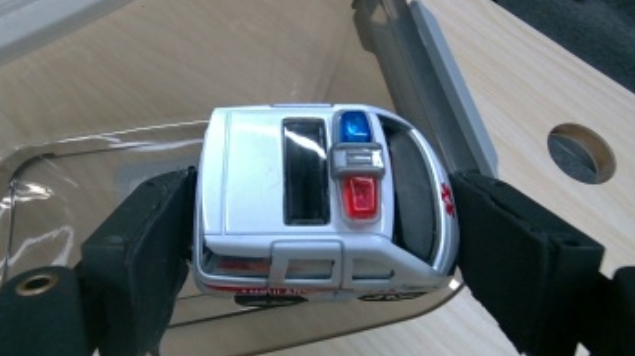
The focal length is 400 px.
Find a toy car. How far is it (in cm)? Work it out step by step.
Location: (327, 227)
Edges: (197, 205), (453, 205)
Apparent size = 453 - 197 = 256 px
Physical size ~ 5.6 cm
Depth = focal length * physical size / apparent size = 400 * 5.6 / 256 = 8.8 cm
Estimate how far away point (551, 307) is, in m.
0.066
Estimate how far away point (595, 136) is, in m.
0.295
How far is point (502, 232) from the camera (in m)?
0.075
